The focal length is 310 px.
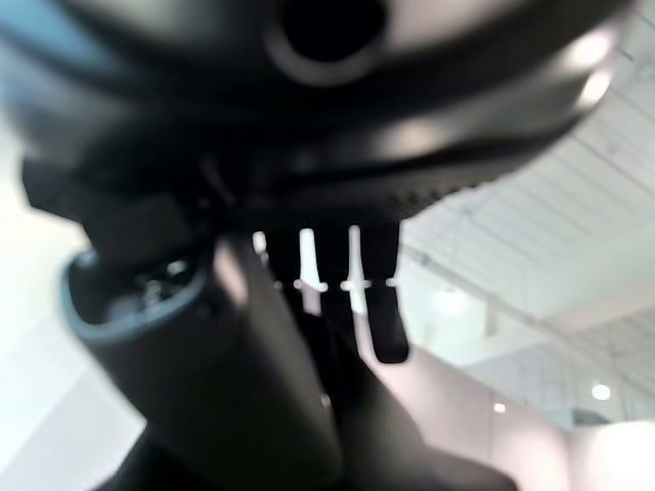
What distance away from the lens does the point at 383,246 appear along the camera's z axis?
0.436 ft

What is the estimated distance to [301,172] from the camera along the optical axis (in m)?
0.063

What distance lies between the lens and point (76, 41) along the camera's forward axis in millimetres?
49

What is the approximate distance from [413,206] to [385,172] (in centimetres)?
1.9

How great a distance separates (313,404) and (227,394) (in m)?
0.021

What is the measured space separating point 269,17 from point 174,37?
1.6 centimetres

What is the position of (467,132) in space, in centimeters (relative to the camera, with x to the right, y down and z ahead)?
(2.7, -2.4, 5.9)

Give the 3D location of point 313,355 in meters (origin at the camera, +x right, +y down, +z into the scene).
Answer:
(-0.004, 0.031, 0.097)

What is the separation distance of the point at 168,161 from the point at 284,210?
0.98 inches

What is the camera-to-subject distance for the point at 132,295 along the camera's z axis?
5.8cm

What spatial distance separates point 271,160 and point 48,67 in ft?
0.127

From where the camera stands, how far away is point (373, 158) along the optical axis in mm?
61

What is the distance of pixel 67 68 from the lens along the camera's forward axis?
5.0 centimetres

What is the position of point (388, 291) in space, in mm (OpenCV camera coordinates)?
(28, 16, 139)

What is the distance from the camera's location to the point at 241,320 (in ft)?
0.190

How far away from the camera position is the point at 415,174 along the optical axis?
65 millimetres

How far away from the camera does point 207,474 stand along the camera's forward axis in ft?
0.229

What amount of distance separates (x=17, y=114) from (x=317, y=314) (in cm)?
9.5
